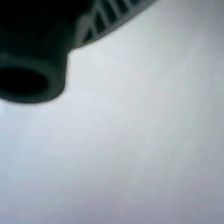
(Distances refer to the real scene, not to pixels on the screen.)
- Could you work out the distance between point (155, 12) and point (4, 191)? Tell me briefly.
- roughly 24.9 centimetres
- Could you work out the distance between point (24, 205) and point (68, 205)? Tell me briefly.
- roughly 4.7 centimetres
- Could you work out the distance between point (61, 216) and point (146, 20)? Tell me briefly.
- roughly 23.2 centimetres
